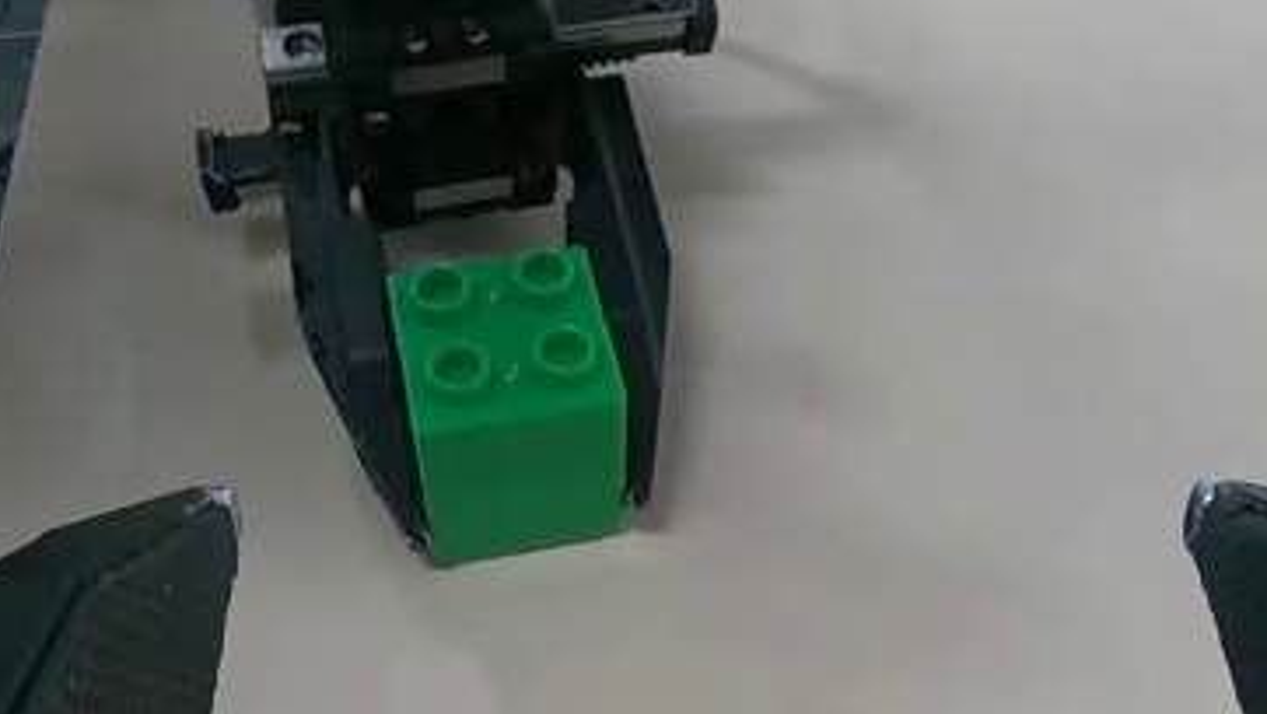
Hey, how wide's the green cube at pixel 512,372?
3.1 cm, roughly.

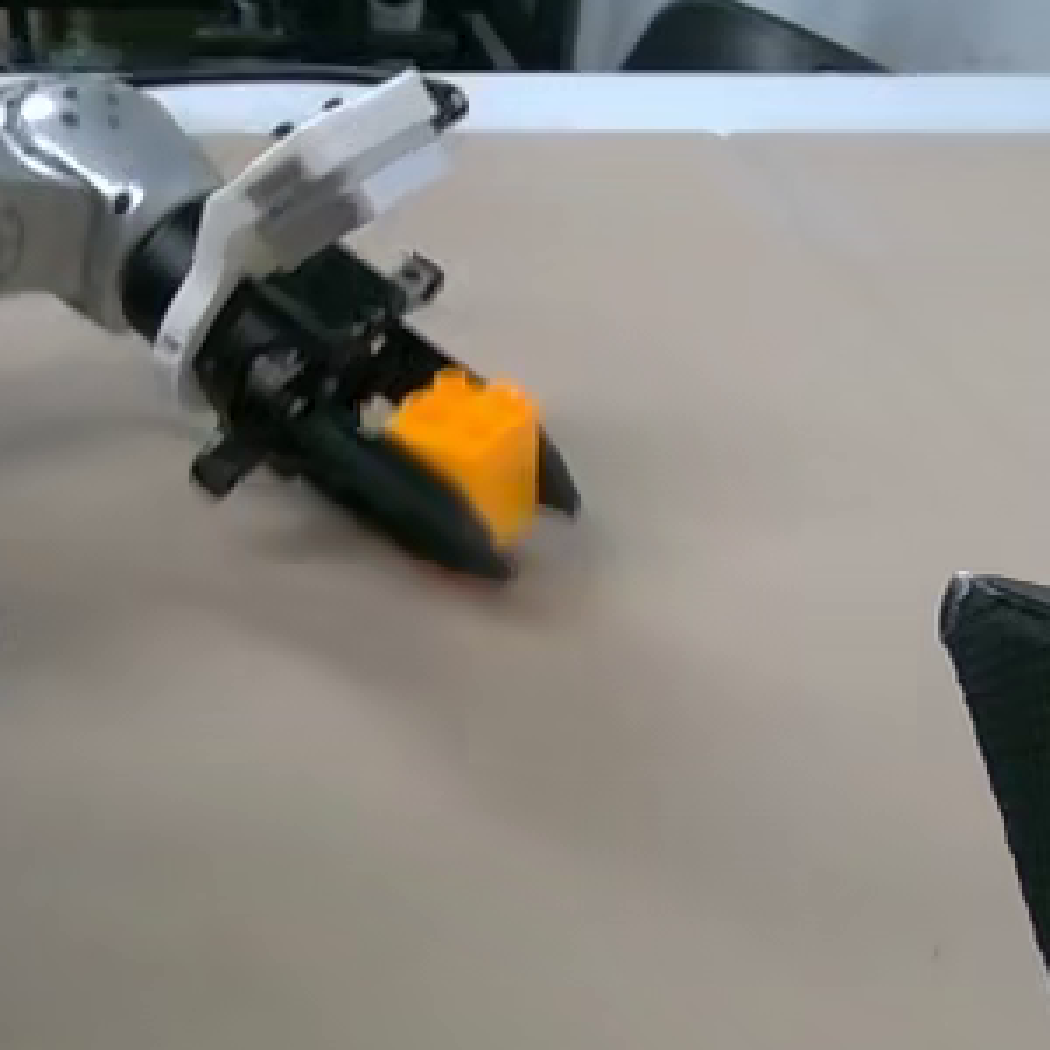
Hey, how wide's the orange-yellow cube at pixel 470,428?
4.3 cm, roughly.

